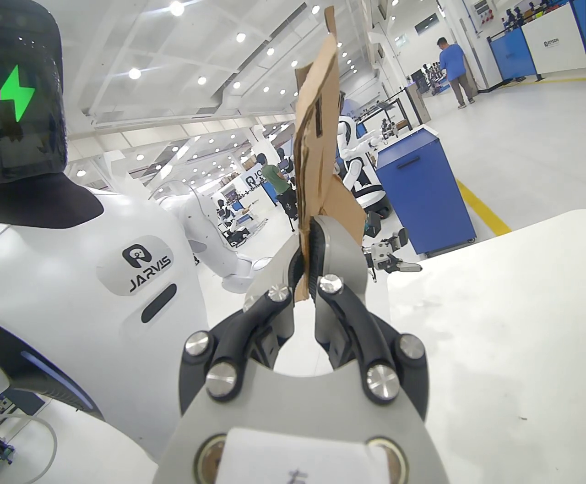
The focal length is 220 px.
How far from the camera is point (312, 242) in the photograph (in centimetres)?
11.1

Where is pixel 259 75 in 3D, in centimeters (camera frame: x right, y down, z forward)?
(-108.3, -410.0, 546.1)

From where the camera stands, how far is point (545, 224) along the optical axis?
59.0 centimetres

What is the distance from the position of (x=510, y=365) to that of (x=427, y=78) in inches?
284.35

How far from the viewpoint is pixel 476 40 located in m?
4.205

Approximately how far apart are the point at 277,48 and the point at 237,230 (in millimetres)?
4444

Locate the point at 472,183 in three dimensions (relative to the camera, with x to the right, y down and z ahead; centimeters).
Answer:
(178.3, -54.4, 226.8)

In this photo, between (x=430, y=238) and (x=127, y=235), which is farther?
(x=430, y=238)

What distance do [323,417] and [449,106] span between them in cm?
668.9

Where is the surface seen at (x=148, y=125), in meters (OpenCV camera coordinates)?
(-3.434, -2.457, 4.655)

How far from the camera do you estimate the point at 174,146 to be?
215.45 inches

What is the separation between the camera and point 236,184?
577.6 centimetres

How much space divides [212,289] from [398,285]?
12.044 ft

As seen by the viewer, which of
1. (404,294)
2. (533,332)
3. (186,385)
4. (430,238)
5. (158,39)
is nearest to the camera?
(186,385)

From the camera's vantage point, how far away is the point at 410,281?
27.46 inches

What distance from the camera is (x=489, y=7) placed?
12.169 feet

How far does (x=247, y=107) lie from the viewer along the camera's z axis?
243.75 inches

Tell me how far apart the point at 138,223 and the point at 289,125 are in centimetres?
675.6

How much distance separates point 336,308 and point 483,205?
2.438 m

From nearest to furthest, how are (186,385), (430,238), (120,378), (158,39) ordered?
(186,385) → (120,378) → (430,238) → (158,39)

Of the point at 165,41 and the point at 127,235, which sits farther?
the point at 165,41

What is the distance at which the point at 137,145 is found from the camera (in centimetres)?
433.1

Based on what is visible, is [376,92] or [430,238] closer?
[430,238]
